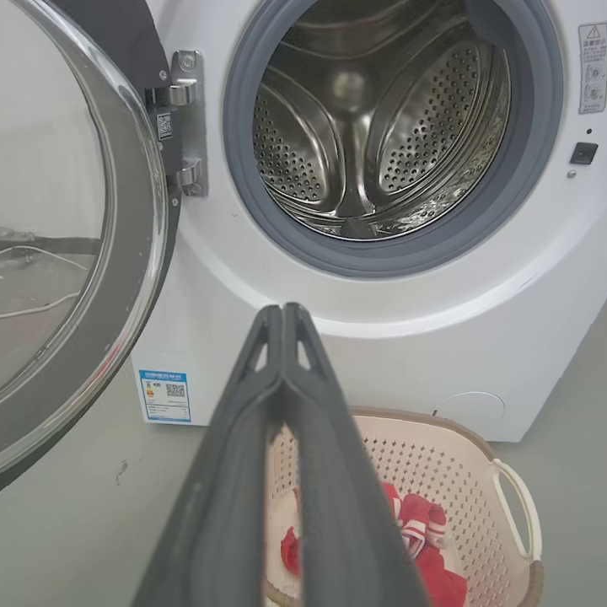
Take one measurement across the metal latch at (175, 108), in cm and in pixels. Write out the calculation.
Real size ≈ 12.8 cm
Edges: (173, 53), (179, 190)
Size in the image = √((179 − 173)² + (190 − 53)²) = 137 px
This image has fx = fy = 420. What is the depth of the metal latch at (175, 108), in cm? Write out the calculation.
Distance from the camera = focal length × real size ÷ size in the image = 420 × 12.8 ÷ 137 = 39.2 cm
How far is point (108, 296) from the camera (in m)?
0.342
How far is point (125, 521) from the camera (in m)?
0.561
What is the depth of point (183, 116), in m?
0.415
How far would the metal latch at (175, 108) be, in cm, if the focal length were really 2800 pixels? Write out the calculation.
Distance from the camera = focal length × real size ÷ size in the image = 2800 × 12.8 ÷ 137 = 261.6 cm
